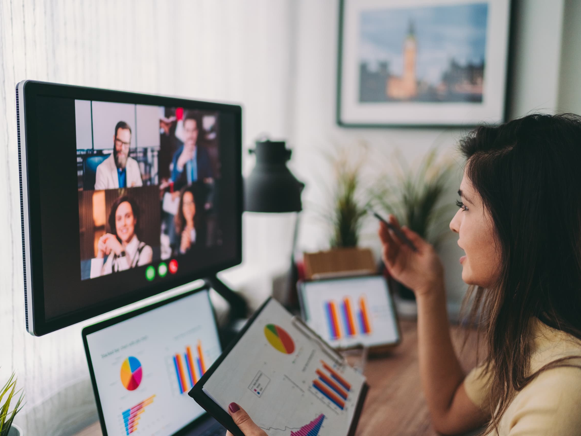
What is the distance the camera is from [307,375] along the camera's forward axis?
1003mm

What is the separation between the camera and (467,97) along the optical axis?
6.28 ft

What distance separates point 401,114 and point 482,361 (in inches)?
43.3

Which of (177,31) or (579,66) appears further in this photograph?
(579,66)

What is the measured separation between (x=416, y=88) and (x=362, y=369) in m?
1.23

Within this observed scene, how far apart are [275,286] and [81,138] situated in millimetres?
1104

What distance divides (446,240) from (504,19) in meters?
0.92

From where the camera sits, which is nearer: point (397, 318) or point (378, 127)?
point (397, 318)

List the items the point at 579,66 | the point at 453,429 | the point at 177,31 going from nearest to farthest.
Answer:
the point at 453,429, the point at 177,31, the point at 579,66

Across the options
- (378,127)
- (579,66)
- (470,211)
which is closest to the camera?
(470,211)

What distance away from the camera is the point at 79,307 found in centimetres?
83

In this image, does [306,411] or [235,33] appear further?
[235,33]

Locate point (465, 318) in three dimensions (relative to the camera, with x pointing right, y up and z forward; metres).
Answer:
(0.67, -0.38, 1.74)

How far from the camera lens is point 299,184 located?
1282mm

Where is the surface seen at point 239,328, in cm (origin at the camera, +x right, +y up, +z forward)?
(-16, -34, 144)

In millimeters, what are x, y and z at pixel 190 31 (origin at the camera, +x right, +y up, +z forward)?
(-331, 617, 1526)

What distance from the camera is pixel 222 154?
3.80 feet

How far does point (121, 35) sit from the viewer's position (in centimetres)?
123

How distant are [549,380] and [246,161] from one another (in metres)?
1.45

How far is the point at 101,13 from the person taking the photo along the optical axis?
3.79 ft

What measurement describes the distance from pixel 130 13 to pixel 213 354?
93 centimetres

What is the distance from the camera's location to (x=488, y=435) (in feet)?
2.88

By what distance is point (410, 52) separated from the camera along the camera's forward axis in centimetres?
199
